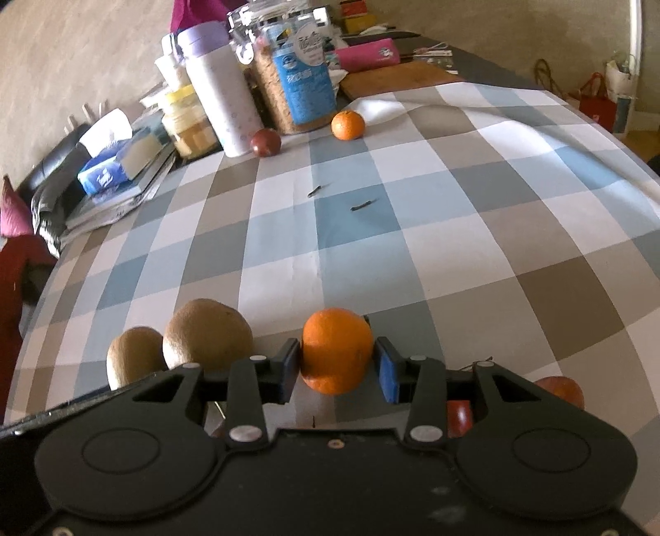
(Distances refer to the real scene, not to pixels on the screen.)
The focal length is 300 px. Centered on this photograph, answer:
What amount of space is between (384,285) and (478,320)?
0.211 ft

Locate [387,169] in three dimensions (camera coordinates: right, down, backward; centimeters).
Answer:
(4.7, -9.6, -27.9)

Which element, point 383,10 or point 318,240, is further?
point 383,10

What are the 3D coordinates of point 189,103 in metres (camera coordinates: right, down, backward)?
(-0.215, -0.241, -0.361)

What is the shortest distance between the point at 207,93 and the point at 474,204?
0.326 metres

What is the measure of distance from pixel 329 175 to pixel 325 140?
0.264 feet

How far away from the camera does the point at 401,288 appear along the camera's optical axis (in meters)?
0.193

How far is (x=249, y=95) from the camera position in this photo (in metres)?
0.337

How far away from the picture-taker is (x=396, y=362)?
0.318 feet

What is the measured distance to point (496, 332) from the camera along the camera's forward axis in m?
0.158

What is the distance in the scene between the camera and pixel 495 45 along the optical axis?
1.119 m

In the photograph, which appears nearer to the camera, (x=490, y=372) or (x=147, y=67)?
(x=490, y=372)

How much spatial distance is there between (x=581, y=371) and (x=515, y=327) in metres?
0.051

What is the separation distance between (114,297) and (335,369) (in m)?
0.271

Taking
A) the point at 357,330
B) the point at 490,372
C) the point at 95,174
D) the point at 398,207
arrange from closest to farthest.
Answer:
the point at 490,372
the point at 357,330
the point at 398,207
the point at 95,174

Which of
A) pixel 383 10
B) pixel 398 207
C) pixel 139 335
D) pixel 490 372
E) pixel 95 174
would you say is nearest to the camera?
pixel 490 372

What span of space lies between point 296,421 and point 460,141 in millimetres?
298

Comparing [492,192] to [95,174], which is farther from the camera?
[95,174]

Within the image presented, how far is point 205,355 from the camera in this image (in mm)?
139

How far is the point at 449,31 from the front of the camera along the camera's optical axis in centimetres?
108.8

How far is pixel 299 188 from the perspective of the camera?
291mm

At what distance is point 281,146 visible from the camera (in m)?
0.363

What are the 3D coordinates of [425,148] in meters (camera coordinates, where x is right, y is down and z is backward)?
(0.090, -0.125, -0.290)
